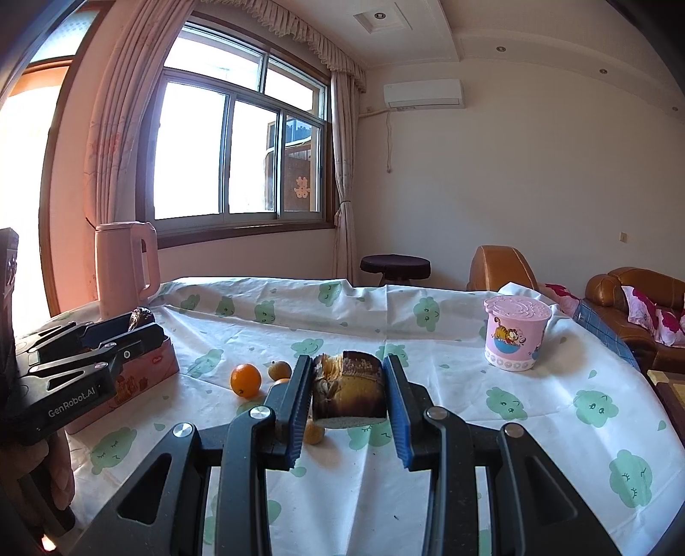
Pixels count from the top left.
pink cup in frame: yes
